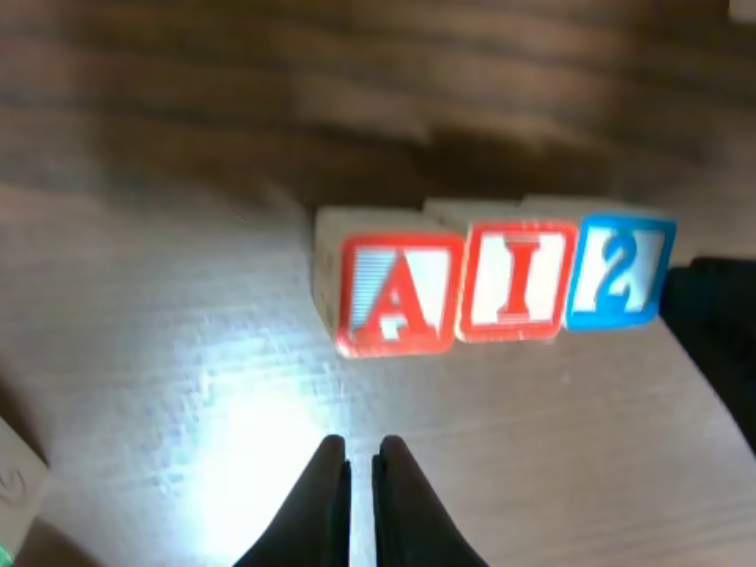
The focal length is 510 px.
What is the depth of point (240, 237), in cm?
13.3
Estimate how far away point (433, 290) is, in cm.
11.8
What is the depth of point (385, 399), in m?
0.160
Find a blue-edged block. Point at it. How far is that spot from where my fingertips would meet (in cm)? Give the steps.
Where the fingertips would meet: pixel (353, 465), depth ≈ 9.5 cm
Blue-edged block: pixel (626, 243), depth ≈ 12.9 cm
Ahead = object depth - fingertip depth = 12.9 - 9.5 = 3.4 cm
Right of the fingertips ≈ 6.9 cm
Down from the fingertips ≈ -4.4 cm
Distance = √(ahead² + right² + down²) = √(3.4² + 6.9² + (-4.4)²) = 8.9 cm
